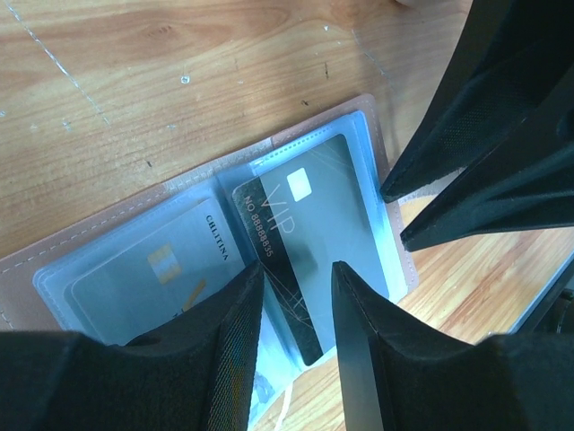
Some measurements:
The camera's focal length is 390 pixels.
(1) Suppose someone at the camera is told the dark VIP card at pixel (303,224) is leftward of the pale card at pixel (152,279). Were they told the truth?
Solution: no
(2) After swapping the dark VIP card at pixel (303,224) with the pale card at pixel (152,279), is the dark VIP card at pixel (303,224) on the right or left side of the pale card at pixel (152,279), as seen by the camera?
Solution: left
